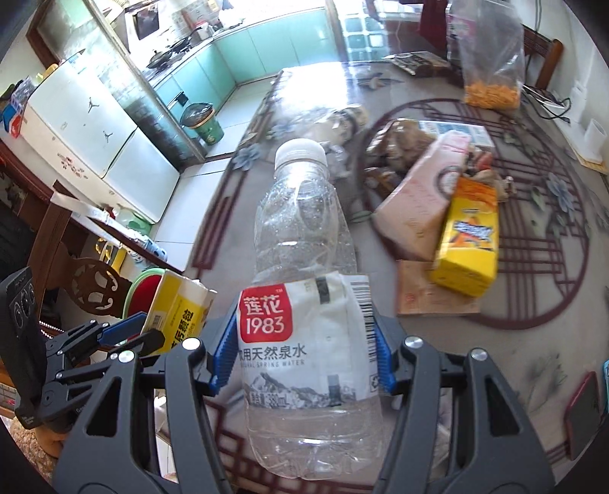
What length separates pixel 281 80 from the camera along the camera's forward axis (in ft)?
1.730

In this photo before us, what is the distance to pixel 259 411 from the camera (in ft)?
0.235

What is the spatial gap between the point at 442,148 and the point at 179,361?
0.282 meters

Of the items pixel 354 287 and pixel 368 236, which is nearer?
pixel 354 287

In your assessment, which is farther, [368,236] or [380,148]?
[380,148]

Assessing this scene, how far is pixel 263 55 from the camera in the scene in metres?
1.974

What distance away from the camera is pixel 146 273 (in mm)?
436

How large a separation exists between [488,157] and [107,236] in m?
0.916

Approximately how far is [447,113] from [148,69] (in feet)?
8.491

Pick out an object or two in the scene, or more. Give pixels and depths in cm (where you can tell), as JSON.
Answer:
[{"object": "empty bottle", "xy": [304, 304], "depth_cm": 8.3}, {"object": "table", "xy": [533, 334]}, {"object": "white fridge", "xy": [79, 125]}, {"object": "microwave-like box", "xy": [146, 25]}]

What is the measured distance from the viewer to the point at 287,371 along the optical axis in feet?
0.245

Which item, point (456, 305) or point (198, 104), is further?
point (198, 104)

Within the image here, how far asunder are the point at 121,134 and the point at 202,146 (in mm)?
743

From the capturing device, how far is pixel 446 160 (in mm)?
204

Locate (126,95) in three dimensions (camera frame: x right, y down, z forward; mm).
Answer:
(-1304, -1051, 1104)

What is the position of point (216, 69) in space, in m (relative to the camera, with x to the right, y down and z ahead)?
(-0.947, -1.855, 1.943)

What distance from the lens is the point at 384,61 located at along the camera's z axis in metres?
0.469

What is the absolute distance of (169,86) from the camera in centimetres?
144.0
